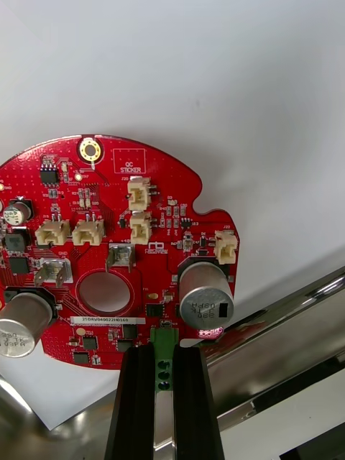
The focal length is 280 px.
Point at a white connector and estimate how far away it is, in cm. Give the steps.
Pixel: (226, 245)
Edges: (226, 231), (226, 263)
Apparent span = 263 − 231 = 32 px
True span ≈ 1.1 cm
Depth = focal length × true span / apparent span = 280 × 1.1 / 32 = 9.6 cm
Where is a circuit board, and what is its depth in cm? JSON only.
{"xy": [61, 214], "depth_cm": 9.2}
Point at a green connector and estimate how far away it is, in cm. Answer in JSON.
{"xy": [164, 343], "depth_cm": 10.1}
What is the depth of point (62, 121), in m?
0.10
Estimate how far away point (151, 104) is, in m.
0.10
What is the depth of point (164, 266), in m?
0.10
